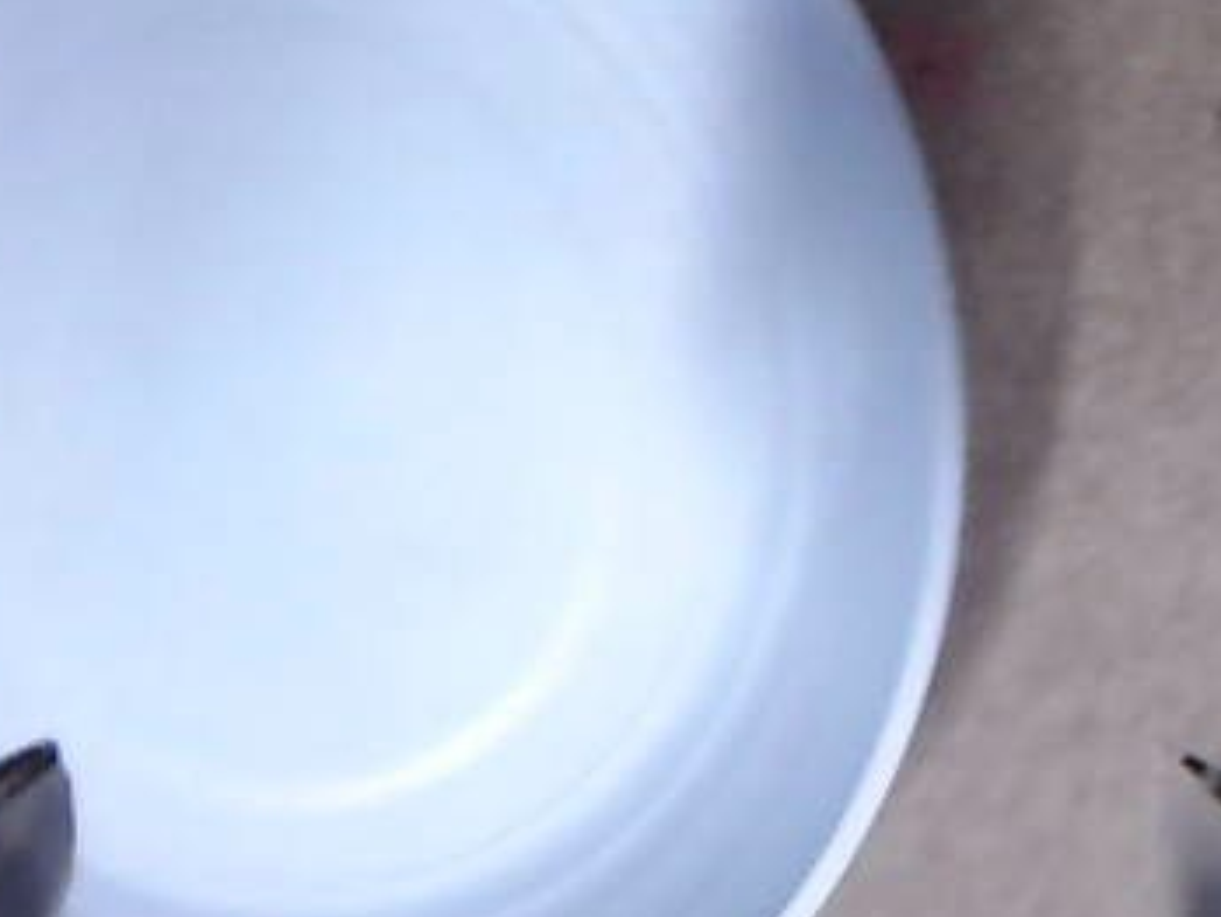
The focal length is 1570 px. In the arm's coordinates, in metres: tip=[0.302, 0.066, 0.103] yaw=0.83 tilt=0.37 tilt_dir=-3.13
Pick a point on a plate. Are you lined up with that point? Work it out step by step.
Plate: pixel (236, 260)
Spot straight below the gripper: (823, 639)
Error right in the picture: about -0.084 m
Error up in the picture: about 0.049 m
Picture right, in the arm's axes = (cos(yaw), sin(yaw)) = (cos(0.83), sin(0.83)) = (0.675, 0.738)
Picture up, in the arm's axes = (-sin(yaw), cos(yaw)) = (-0.738, 0.675)
Move = error right * picture right + error up * picture up = -0.084 * (0.675, 0.738) + 0.049 * (-0.738, 0.675) = (-0.093, -0.029) m
Target = tip + move = (0.302, 0.066) + (-0.093, -0.029) = (0.209, 0.037) m
Distance to move = sqrt((-0.093)^2 + (-0.029)^2) = 0.097 m
Lined up (within 0.02 m)? 0.097 >= 0.02, so no
